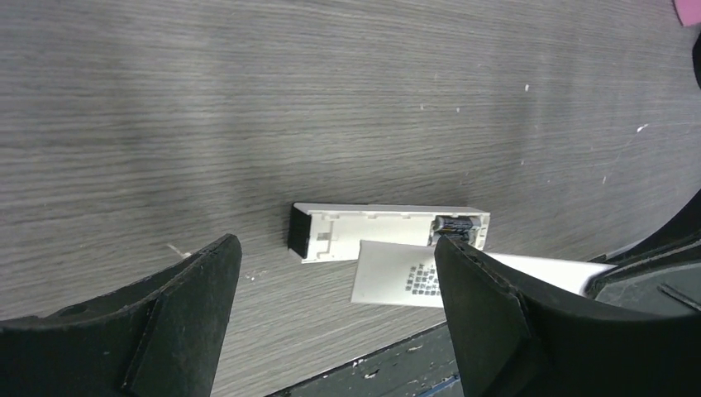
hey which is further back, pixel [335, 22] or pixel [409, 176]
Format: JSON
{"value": "pixel [409, 176]"}
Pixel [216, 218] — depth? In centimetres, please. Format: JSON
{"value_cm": 18.4}
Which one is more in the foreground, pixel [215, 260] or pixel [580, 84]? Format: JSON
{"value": "pixel [215, 260]"}
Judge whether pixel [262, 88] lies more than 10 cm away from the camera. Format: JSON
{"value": true}
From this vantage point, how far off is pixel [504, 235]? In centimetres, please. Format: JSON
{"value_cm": 31.9}
